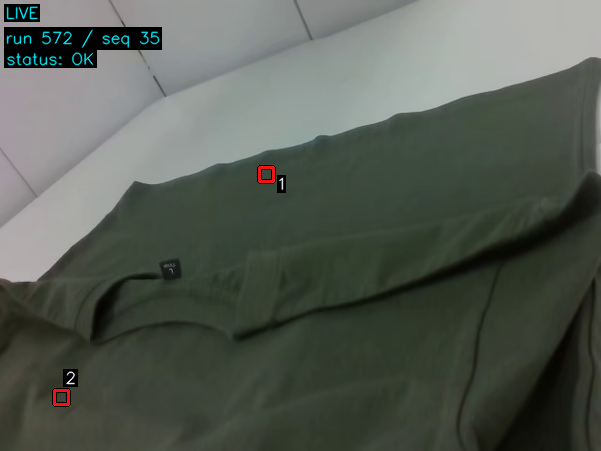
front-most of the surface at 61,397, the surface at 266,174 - The surface at 61,397.
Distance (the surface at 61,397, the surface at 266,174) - 11.3 inches.
